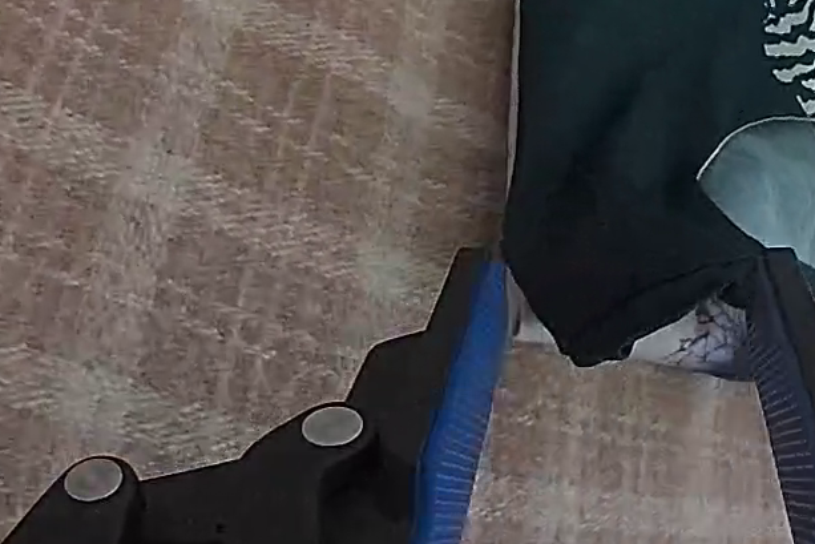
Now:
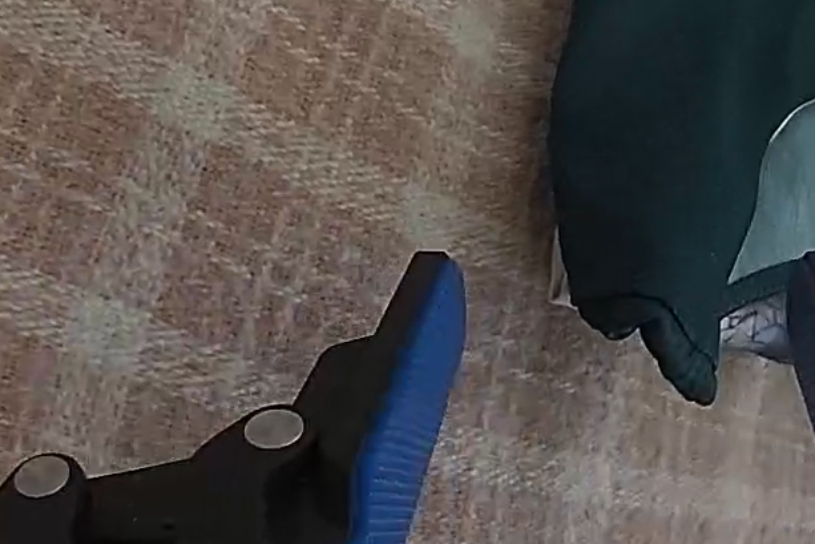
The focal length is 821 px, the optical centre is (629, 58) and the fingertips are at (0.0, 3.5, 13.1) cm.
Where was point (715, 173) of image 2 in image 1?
[654, 204]
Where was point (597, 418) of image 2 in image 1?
[558, 447]
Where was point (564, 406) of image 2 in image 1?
[525, 438]
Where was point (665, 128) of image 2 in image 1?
[600, 169]
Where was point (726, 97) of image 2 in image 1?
[656, 132]
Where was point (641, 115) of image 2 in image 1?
[579, 155]
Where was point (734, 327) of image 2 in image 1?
[686, 350]
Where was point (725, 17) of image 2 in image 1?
[652, 57]
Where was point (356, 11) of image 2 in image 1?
[299, 79]
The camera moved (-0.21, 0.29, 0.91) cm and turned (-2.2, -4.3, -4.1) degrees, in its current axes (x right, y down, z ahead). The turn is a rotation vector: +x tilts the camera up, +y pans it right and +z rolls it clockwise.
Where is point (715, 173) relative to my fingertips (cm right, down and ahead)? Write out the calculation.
In image 1: (654, 204)
Lens distortion: small
Corrected for the turn = (654, 204) rotated by (2.2, 4.3, 4.1) degrees = (706, 176)
Parallax in x = 706 − 715 = -9 px, too small to triangulate
Depth ≈ 18.1 cm
Right of the camera = (x − centre x) × depth ÷ focal length = (715 − 629) × 18.1 ÷ 821 = 1.9 cm
Down from the camera = (y − centre y) × depth ÷ focal length = (173 − 58) × 18.1 ÷ 821 = 2.5 cm
Offset = (right, down, depth) − fingertips = (1.9, 2.5, 18.1) − (0.0, 3.5, 13.1) = (1.9, -1.0, 5.0) cm
If I closed now, would that point be between the fingertips? no
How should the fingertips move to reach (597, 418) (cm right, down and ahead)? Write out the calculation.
In image 1: (558, 447)
Lens distortion: too large to triangulate
Depth ≈ 15.3 cm
Right of the camera ≈ -0.6 cm
Down from the camera ≈ 7.2 cm
Offset = (right, down, depth) − fingertips = (-0.6, 7.2, 15.3) − (0.0, 3.5, 13.1) = (-0.6, 3.7, 2.2) cm
If I closed now, would that point be between the fingertips? no
